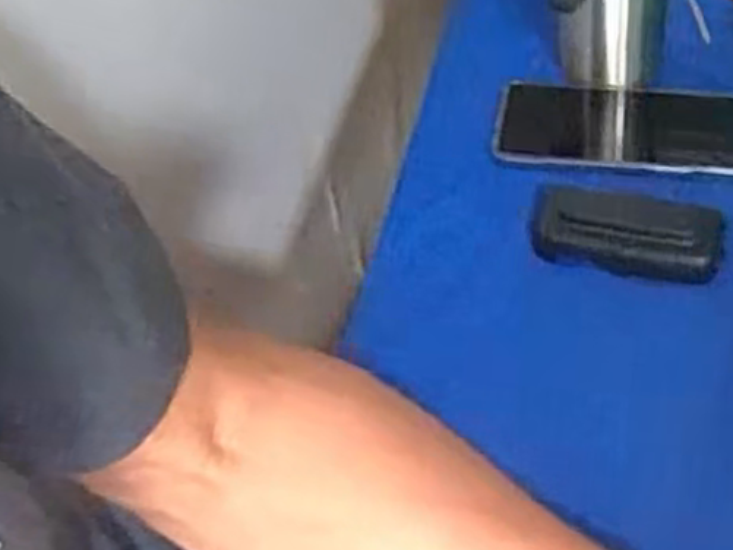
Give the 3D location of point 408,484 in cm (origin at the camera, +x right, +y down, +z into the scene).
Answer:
(1.8, 7.9, 40.8)

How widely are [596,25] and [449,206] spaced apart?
0.150 meters

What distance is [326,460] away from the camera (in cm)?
40.6

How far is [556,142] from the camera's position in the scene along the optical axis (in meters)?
0.658

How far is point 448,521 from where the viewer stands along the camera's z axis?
0.407 metres

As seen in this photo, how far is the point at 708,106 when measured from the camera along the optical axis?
0.664 meters

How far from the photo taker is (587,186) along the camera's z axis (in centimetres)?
63.1

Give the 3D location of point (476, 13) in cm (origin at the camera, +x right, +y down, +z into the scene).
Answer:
(8.1, -19.0, 76.3)

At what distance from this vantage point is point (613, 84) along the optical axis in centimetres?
67.3

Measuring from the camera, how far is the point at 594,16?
2.108 ft

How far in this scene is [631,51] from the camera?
2.186 feet

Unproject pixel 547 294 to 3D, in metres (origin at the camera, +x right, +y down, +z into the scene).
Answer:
(0.103, 0.011, 0.588)

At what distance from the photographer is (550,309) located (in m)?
0.581

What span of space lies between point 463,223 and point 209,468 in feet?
0.879
